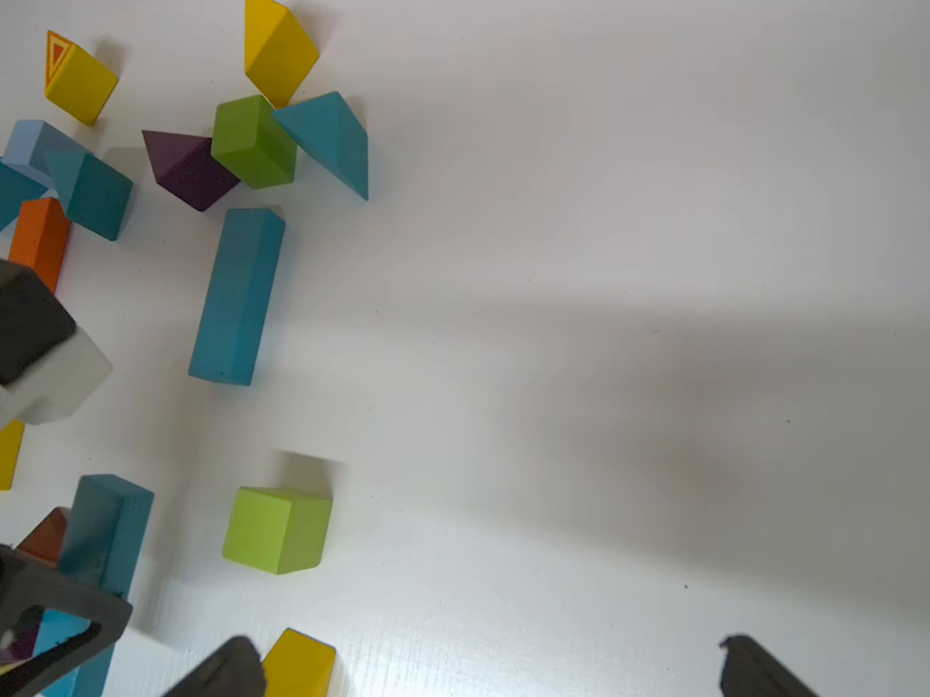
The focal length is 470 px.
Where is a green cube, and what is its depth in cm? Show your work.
Position in the image: (279, 520)
Endpoints: (230, 520), (323, 540)
Size in pixels = √((323 - 230)² + (540 - 520)²) = 95 px
Physical size ≈ 4.1 cm
Depth = focal length · physical size / size in pixels = 470 · 4.1 / 95 = 20.3 cm
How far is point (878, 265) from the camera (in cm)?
18.2
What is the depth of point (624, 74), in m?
0.226
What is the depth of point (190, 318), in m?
0.272
